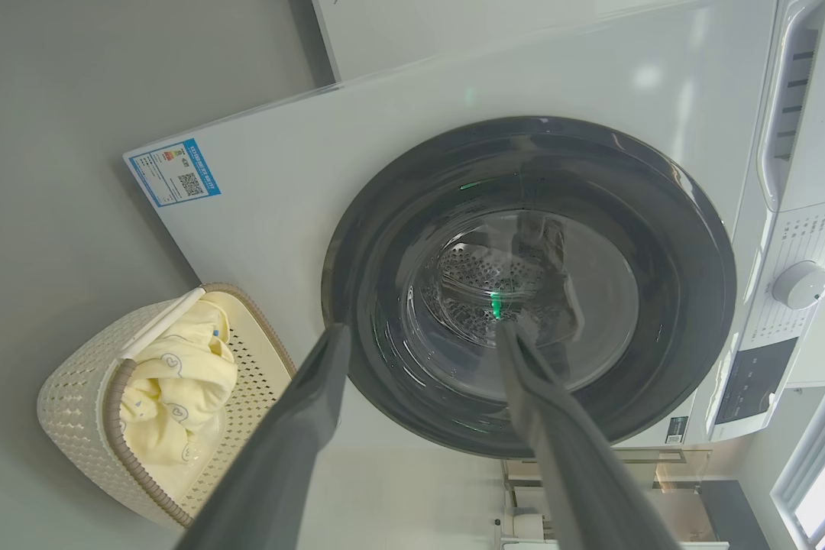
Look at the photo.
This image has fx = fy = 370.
the small blue label span across: 6 cm.
